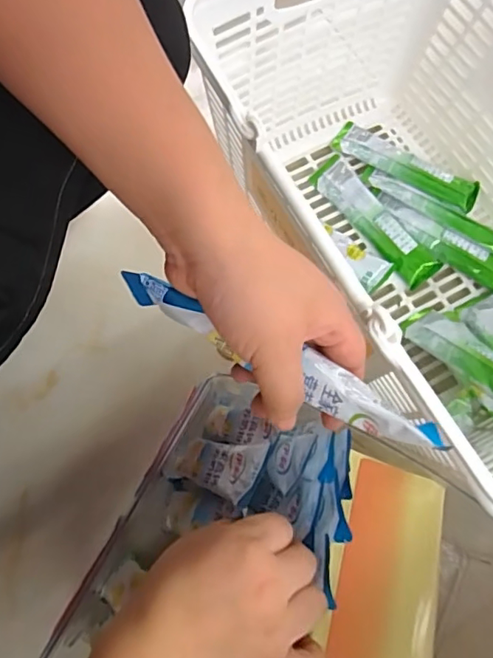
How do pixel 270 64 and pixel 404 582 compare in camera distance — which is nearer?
pixel 404 582

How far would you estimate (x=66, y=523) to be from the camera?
1.657 ft

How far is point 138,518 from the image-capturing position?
49.3 cm

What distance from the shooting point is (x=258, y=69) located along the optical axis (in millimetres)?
479

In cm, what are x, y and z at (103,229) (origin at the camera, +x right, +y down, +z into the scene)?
(-14.8, -10.9, 52.6)

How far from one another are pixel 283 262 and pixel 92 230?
0.35 metres

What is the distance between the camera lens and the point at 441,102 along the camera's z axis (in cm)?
55.8

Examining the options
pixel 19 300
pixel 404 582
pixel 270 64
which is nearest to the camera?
pixel 19 300

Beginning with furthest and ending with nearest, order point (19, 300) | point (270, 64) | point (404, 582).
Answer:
point (270, 64) > point (404, 582) > point (19, 300)

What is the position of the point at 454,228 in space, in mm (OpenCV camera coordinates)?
(215, -115, 566)

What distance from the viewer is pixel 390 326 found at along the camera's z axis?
32.2 cm

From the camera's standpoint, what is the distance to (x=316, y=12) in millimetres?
455

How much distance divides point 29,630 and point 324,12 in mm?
611

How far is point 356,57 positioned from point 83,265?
0.36 meters

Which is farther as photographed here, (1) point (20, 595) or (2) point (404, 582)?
(1) point (20, 595)

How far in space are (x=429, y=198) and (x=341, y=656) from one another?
0.42 metres

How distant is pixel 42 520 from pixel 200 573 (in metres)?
0.25

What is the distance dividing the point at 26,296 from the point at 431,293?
0.40m

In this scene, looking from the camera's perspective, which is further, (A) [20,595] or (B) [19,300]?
(A) [20,595]

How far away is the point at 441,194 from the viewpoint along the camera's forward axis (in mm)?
575

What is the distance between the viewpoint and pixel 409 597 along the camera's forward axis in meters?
0.40

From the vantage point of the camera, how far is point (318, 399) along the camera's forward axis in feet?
0.86

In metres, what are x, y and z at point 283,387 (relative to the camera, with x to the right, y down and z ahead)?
(0.015, 0.021, 0.245)
